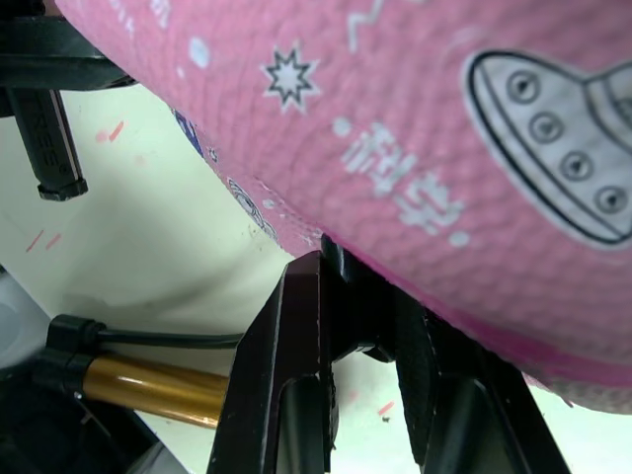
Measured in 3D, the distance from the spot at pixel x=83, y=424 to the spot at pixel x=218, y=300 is 10.3in.
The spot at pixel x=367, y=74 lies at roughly 1.9in from the camera.
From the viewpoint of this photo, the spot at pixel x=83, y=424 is 14.7in away.
